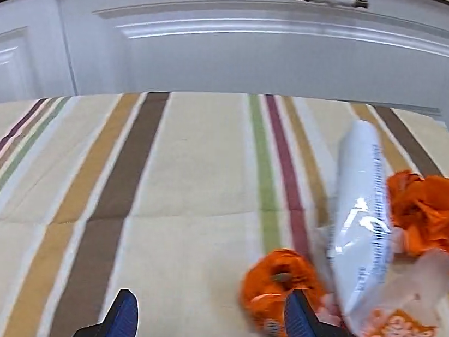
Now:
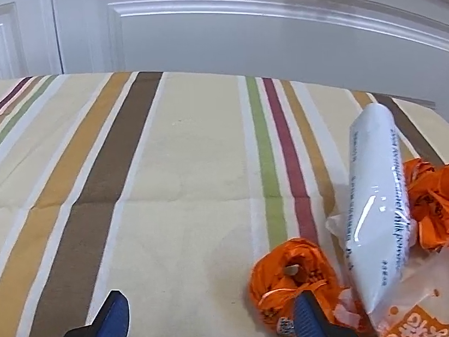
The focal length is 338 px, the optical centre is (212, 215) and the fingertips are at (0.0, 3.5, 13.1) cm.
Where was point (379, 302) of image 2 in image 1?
[355, 306]
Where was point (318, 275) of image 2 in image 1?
[302, 281]
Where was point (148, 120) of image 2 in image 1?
[155, 140]
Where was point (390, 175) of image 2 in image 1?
[371, 187]
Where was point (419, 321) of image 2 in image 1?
[402, 323]
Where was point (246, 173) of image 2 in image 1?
[245, 189]
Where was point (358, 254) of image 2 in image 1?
[338, 261]
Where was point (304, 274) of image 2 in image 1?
[291, 280]
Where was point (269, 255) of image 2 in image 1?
[258, 264]
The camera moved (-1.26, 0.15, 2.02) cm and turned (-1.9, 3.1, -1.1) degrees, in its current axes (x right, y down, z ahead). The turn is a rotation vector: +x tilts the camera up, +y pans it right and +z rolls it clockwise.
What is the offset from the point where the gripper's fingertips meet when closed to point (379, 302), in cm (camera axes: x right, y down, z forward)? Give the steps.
In image 1: (355, 306)
Lens distortion: too large to triangulate
Estimated depth ~ 12.5 cm
Right of the camera ~ 6.9 cm
Down from the camera ~ 3.6 cm
Offset = (right, down, depth) - fingertips = (6.9, 3.6, 12.5) - (0.0, 3.5, 13.1) = (6.9, 0.1, -0.6) cm
Would the fingertips close on that exact spot? no
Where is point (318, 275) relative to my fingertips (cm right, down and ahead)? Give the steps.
In image 1: (302, 281)
Lens distortion: small
Without the rotation = (302, 281) rotated by (1.9, -3.1, 1.1) degrees = (281, 270)
Disparity in x = 281 - 318 = -37 px
Pixels from centre = 281 - 212 = 69 px
Depth = (focal length * move right - pixels from centre * move ahead) / disparity = (338 * (-1.26) - 69 * 2.02) / (-37) = (-425.88 - 139.38) / (-37) = -565.26 / (-37) = 15.3 cm
Right of the camera ~ 5.0 cm
Down from the camera ~ 2.8 cm
Offset = (right, down, depth) - fingertips = (5.0, 2.8, 15.3) - (0.0, 3.5, 13.1) = (5.0, -0.7, 2.2) cm
Would the fingertips close on that exact spot? no
